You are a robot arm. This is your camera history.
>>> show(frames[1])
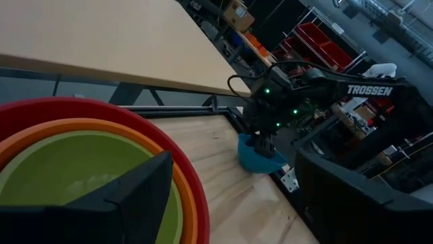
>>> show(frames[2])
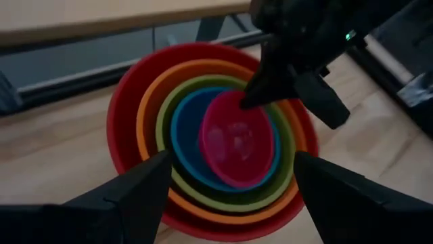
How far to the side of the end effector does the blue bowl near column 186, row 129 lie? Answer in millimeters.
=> Left 54 mm.
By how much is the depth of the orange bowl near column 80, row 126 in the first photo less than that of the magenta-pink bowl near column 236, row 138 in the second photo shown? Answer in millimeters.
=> 54 mm.
